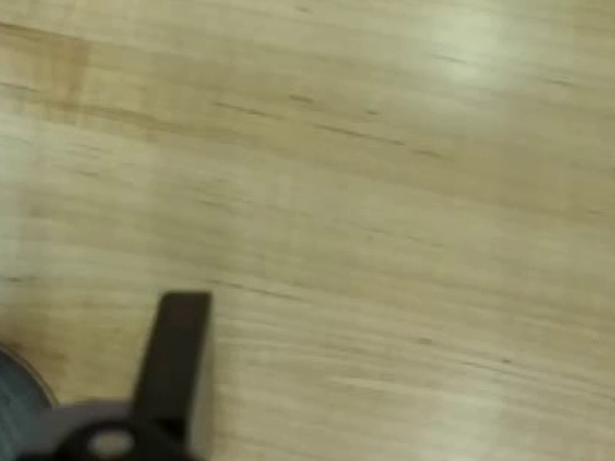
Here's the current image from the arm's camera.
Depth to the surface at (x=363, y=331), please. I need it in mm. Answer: 292 mm.
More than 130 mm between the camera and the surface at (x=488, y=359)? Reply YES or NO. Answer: YES.
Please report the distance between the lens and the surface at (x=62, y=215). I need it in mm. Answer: 299 mm.
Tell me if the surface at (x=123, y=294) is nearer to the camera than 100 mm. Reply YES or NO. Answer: NO.
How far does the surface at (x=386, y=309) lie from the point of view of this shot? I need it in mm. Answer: 291 mm.
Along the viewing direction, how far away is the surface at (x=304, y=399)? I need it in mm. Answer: 295 mm.
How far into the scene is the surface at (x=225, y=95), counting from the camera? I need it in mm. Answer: 291 mm.
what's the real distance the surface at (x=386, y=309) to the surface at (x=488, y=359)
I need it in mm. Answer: 30 mm.
